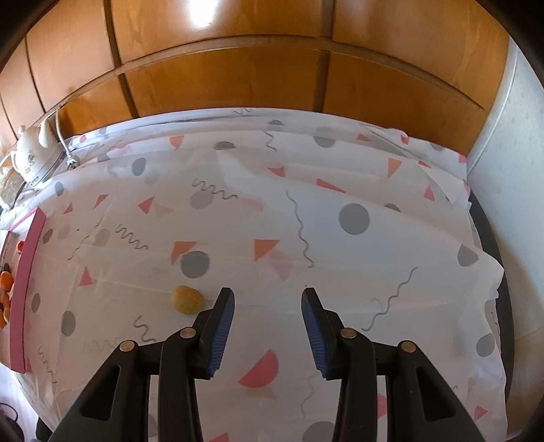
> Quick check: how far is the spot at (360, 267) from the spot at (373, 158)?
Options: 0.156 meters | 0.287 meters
0.156 meters
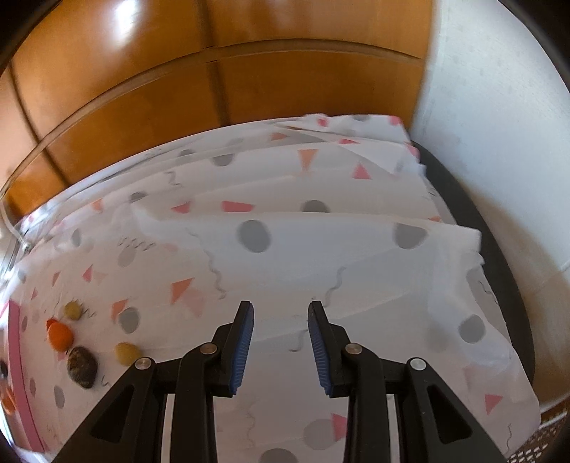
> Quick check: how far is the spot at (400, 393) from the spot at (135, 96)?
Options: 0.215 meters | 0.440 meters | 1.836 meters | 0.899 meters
0.440 meters
